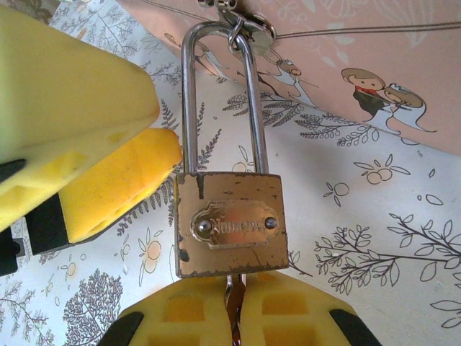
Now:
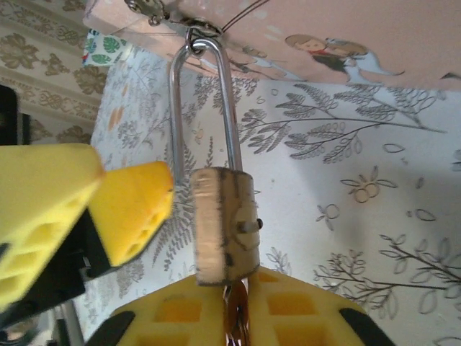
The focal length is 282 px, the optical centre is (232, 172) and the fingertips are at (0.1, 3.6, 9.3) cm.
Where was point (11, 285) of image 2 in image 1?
out of view
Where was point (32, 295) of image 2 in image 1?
out of view
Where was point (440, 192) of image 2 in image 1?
[449, 182]
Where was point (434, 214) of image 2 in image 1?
[442, 199]
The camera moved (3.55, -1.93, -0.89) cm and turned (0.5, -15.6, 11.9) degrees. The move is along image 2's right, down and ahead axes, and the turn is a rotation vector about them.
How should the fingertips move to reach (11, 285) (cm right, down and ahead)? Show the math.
In image 1: out of view, so can't triangulate
Estimated depth ≈ 9.5 cm
Right of the camera = (x - centre x) · depth / focal length = (11 - 232) · 9.5 / 282 = -7.4 cm
Down from the camera = (y - centre y) · depth / focal length = (285 - 172) · 9.5 / 282 = 3.8 cm
Offset = (right, down, depth) - fingertips = (-7.4, 3.8, 9.5) - (0.1, 3.6, 9.3) = (-7.5, 0.2, 0.2) cm
Would the fingertips close on that exact spot? no
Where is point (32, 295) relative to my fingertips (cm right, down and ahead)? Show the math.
In image 1: out of view, so can't triangulate
Estimated depth ≈ 12.8 cm
Right of the camera = (x - centre x) · depth / focal length = (32 - 232) · 12.8 / 282 = -9.1 cm
Down from the camera = (y - centre y) · depth / focal length = (295 - 172) · 12.8 / 282 = 5.6 cm
Offset = (right, down, depth) - fingertips = (-9.1, 5.6, 12.8) - (0.1, 3.6, 9.3) = (-9.2, 2.0, 3.5) cm
Would the fingertips close on that exact spot? no
